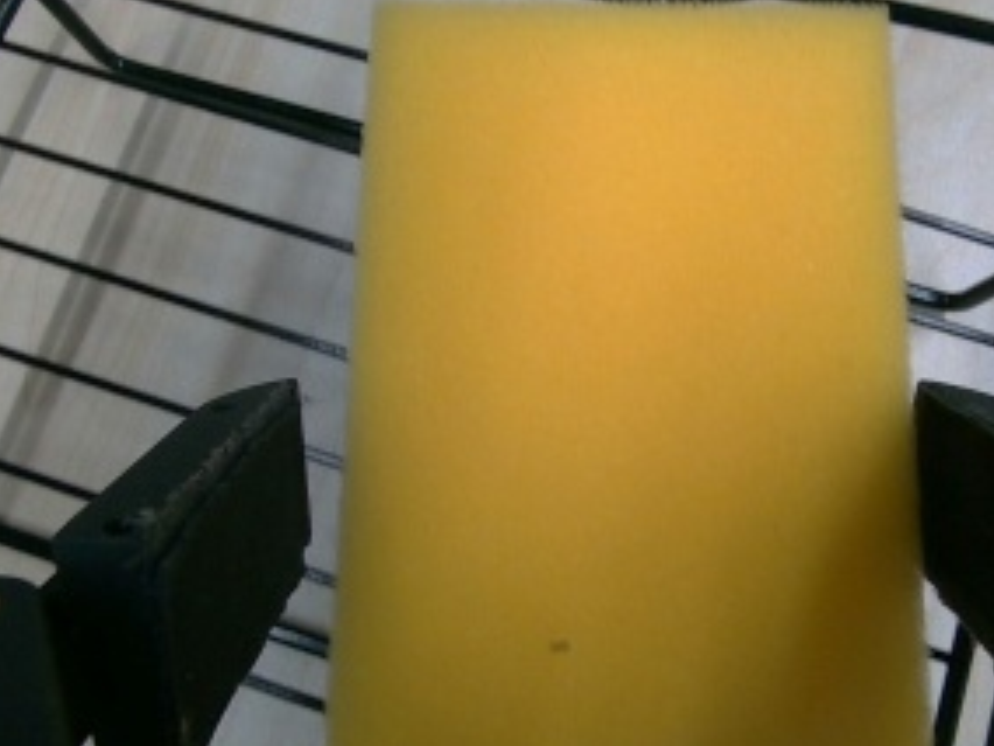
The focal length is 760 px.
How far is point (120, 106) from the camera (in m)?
0.17
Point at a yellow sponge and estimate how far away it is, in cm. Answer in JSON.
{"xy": [631, 621], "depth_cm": 8.8}
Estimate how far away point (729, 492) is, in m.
0.09
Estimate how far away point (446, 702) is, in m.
0.09
